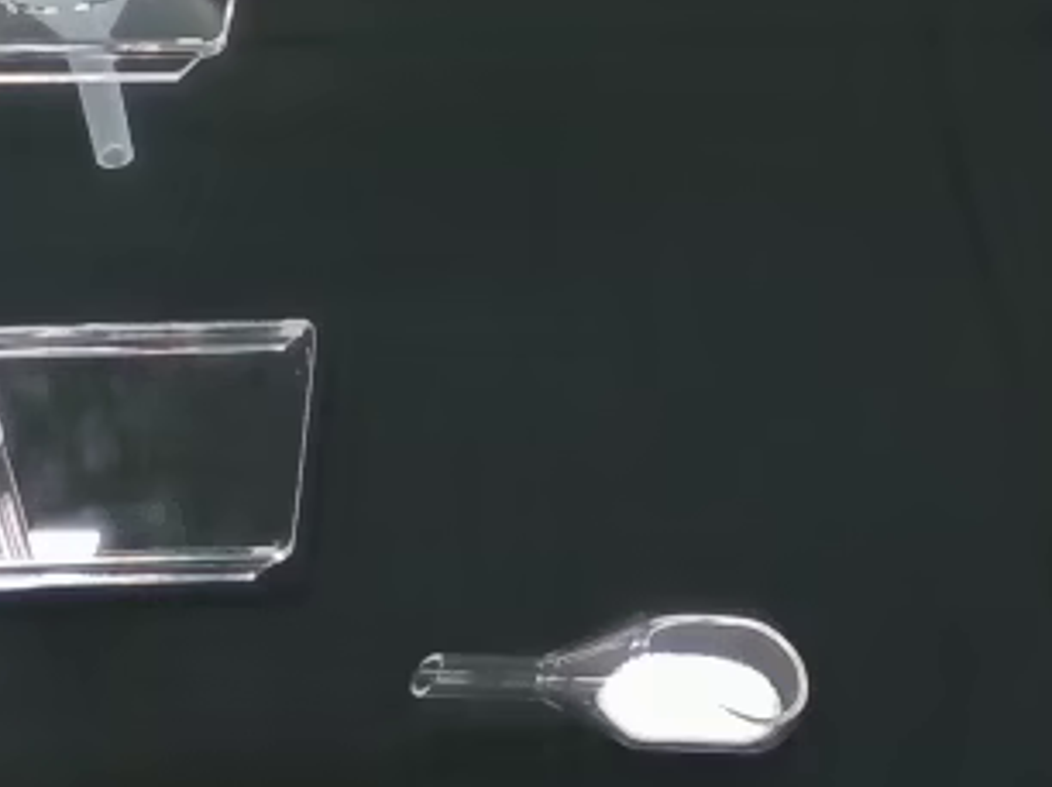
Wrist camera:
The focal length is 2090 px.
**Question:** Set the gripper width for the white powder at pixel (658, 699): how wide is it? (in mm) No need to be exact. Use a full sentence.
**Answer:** Width-wise, the white powder at pixel (658, 699) comes in at 23 millimetres.

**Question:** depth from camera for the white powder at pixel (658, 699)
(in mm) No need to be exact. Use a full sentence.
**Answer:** The white powder at pixel (658, 699) sits 566 millimetres from the camera.

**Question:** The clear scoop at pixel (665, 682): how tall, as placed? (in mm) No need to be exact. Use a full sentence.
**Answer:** The clear scoop at pixel (665, 682) stands 16 millimetres high.

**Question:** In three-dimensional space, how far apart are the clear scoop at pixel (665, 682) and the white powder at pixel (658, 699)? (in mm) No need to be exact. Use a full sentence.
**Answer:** The actual distance between the clear scoop at pixel (665, 682) and the white powder at pixel (658, 699) is close to 5 millimetres.

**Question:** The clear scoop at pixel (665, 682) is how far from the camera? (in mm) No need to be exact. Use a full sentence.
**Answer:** The distance from the camera to the clear scoop at pixel (665, 682) comes out to 568 millimetres.

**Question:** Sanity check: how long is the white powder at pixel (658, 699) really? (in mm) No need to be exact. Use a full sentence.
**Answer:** The length of the white powder at pixel (658, 699) is about 48 millimetres.

